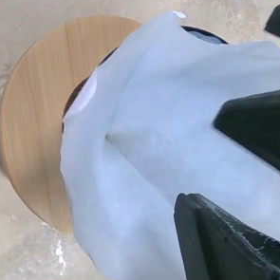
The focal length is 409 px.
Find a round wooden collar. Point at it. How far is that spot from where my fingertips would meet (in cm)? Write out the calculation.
Where the fingertips would meet: pixel (81, 201), depth ≈ 14.8 cm
Round wooden collar: pixel (31, 131), depth ≈ 19.5 cm
Forward = object depth − fingertip depth = 19.5 − 14.8 = 4.7 cm
Right of the fingertips ≈ -2.6 cm
Down from the fingertips ≈ -2.6 cm
Straight-line distance = √(forward² + right² + down²) = √(4.7² + (-2.6)² + (-2.6)²) = 6.0 cm
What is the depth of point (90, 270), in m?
0.362
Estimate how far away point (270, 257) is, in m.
0.088
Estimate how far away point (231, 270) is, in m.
0.093
